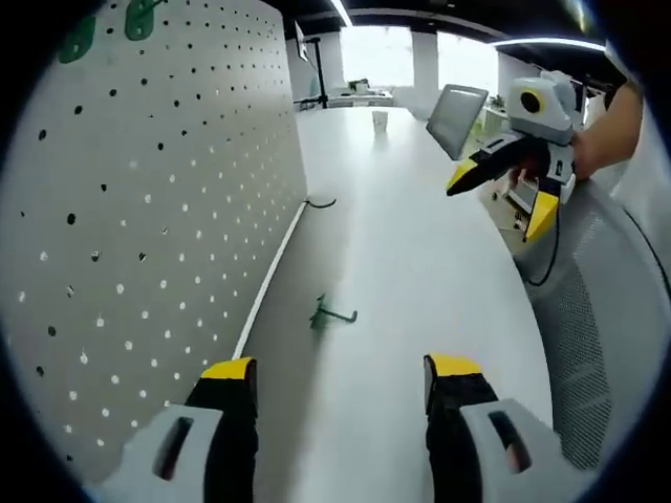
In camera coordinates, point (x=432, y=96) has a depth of 396.0 cm.
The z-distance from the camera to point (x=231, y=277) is 20.1 cm.
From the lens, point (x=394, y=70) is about 368.0 cm away.
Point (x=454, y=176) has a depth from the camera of 19.4 cm.
